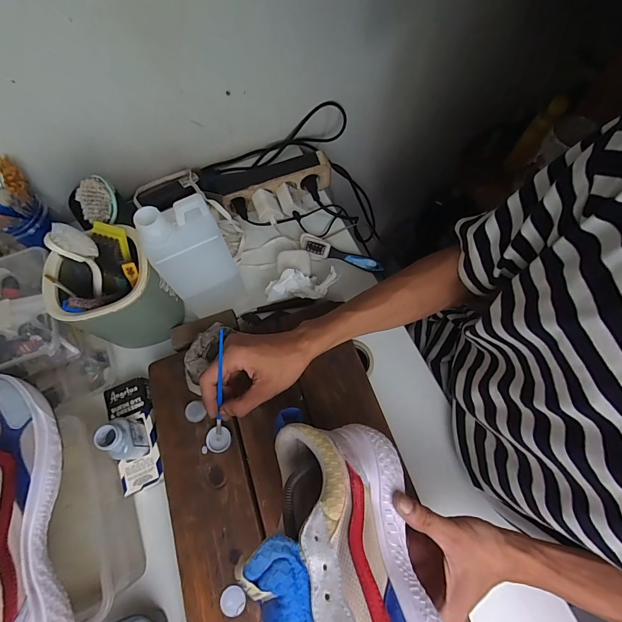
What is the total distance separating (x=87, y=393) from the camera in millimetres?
493

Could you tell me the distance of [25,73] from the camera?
0.437 meters

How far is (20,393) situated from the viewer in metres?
0.375

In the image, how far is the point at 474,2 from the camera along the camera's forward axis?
641mm

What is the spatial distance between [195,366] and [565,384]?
0.395m

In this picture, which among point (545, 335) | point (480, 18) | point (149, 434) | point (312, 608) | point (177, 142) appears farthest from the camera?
point (480, 18)

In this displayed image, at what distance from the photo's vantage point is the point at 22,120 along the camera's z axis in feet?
1.582

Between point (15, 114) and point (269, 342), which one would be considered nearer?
point (269, 342)

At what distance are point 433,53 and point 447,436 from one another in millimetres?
777

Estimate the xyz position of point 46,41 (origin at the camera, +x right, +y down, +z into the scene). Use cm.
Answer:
(-32.3, -33.0, 41.8)

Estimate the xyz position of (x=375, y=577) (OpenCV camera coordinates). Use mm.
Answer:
(45, 185, 238)

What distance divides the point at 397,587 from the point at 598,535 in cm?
16.2

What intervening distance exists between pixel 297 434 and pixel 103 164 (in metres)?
0.561

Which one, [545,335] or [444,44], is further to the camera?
[444,44]

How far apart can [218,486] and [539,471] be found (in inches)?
13.62

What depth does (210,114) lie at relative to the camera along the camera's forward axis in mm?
580

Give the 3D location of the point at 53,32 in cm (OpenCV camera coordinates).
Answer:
(-31.2, -33.6, 41.4)

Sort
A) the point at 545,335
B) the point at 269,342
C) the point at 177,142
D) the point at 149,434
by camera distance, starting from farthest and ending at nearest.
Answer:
the point at 177,142
the point at 149,434
the point at 269,342
the point at 545,335

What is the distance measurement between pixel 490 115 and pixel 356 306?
0.836m

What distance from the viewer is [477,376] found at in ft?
1.312

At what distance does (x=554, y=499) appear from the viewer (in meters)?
0.299

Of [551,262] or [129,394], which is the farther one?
[129,394]

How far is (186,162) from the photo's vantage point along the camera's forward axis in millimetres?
642
